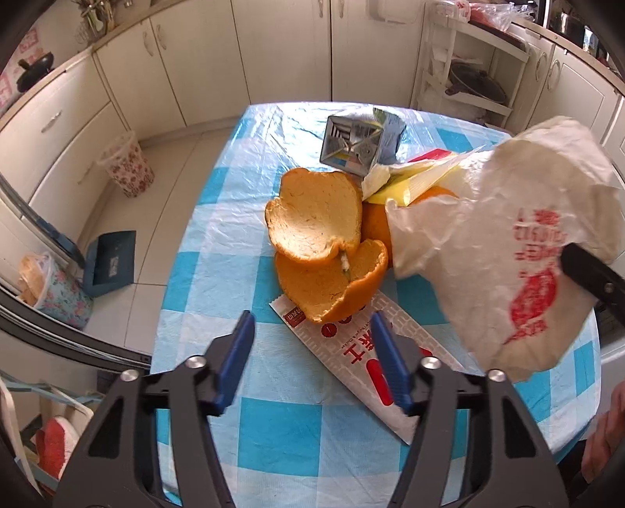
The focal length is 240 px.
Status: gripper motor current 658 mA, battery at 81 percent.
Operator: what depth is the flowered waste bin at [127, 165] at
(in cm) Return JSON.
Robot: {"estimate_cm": 73.0}
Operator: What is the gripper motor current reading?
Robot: The gripper motor current is 658 mA.
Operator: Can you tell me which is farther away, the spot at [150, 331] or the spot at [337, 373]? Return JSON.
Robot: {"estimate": "spot at [150, 331]"}
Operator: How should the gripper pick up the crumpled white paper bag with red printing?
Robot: Pinch a fold of the paper gently and lift slowly so it doesn't tear.
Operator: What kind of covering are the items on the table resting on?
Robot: A blue and white checked tablecloth
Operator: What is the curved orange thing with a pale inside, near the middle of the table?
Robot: A piece of orange peel
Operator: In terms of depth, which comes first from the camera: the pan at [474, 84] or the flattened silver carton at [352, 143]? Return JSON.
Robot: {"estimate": "flattened silver carton"}
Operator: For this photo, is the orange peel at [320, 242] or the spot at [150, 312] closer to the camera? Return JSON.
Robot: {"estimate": "orange peel at [320, 242]"}
